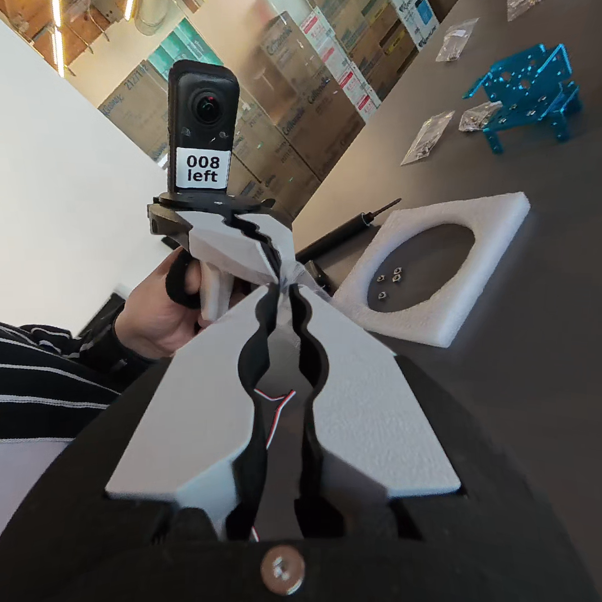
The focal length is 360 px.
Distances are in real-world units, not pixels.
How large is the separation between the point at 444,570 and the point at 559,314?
0.594 feet

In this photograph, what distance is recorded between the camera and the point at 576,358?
0.170 metres

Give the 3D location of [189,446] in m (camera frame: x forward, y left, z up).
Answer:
(0.070, 0.022, -0.029)

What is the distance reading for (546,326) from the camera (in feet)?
0.619

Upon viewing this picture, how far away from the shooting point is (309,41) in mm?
2894

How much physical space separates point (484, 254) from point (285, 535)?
21.1 centimetres

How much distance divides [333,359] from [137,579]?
2.39 inches

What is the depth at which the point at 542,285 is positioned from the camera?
8.08 inches

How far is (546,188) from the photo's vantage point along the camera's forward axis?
0.250 metres

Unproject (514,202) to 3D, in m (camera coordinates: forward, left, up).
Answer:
(0.241, -0.137, 0.063)

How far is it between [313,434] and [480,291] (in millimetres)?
191

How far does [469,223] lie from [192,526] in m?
0.264

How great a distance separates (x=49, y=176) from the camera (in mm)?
1971

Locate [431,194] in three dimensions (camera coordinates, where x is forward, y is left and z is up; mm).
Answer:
(339, -118, 96)

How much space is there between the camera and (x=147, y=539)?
0.055m

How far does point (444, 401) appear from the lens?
8.2cm

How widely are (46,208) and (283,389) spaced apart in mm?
2245

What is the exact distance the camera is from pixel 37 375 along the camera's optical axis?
0.860 ft
